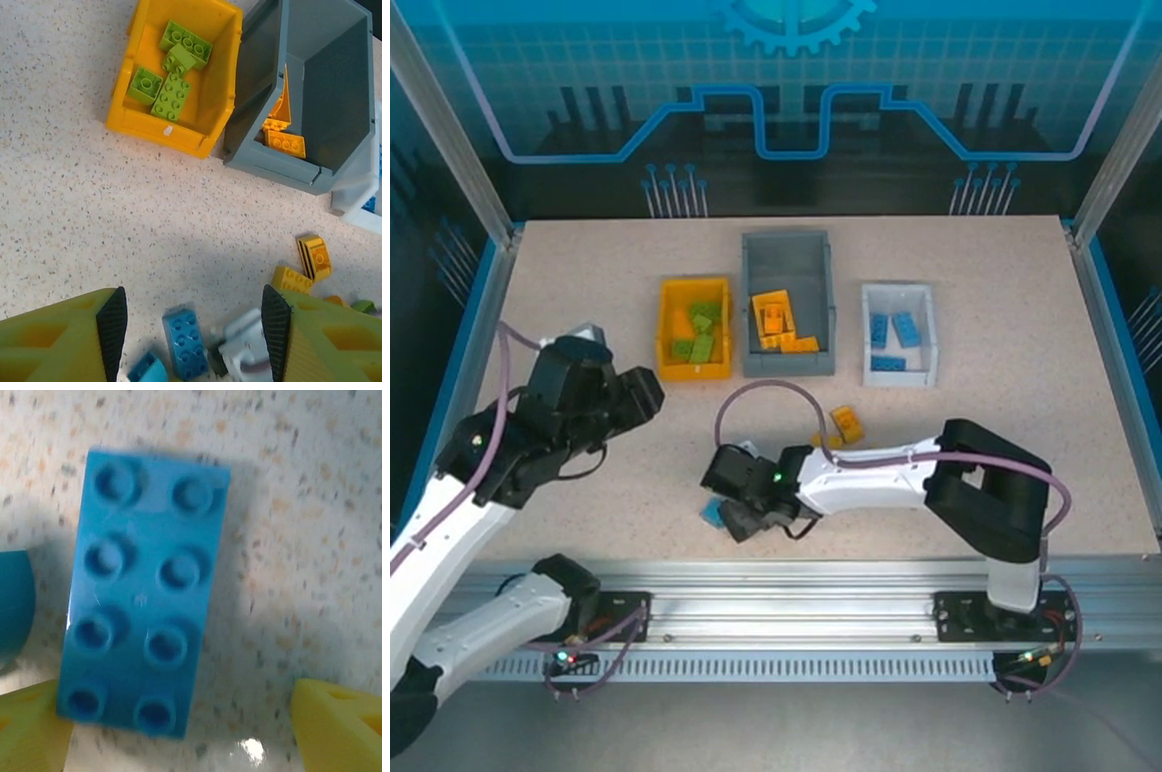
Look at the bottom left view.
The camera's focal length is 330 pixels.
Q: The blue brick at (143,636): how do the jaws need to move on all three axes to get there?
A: The move is 0.009 m left, 0.026 m up and 0.007 m back.
